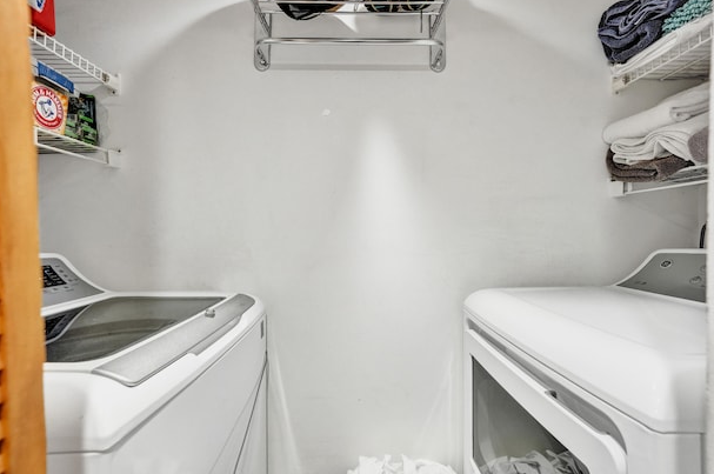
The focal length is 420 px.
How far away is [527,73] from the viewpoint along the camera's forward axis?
1307 mm

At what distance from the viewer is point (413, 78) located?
4.24 feet

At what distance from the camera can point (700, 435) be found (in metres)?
0.50

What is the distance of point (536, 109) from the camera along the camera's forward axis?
131 cm

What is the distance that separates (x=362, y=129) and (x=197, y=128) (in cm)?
51

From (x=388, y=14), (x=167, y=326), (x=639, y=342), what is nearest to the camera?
(x=639, y=342)

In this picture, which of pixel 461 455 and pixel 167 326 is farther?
pixel 461 455

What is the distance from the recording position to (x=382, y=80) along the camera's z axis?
1.29 meters

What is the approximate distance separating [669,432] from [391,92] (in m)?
1.08

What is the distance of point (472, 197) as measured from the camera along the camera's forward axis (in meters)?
1.32

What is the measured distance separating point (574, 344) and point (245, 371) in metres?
0.70

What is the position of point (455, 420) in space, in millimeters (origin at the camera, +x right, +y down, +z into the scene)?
(313, 582, 1328)

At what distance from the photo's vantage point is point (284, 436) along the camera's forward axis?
1.31 metres

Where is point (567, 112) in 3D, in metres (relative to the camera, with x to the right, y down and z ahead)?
(0.66, -0.39, 1.32)

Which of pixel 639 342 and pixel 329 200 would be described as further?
pixel 329 200

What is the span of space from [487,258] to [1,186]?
122 centimetres

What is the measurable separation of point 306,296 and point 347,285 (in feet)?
0.44

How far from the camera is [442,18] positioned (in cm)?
124

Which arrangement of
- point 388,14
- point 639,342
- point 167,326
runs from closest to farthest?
point 639,342, point 167,326, point 388,14

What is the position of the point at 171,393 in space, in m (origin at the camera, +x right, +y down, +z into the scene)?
(-0.26, 0.22, 0.59)

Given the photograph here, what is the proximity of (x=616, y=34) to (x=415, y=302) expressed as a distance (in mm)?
982

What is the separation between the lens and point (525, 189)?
1.32m

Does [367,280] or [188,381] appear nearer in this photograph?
[188,381]
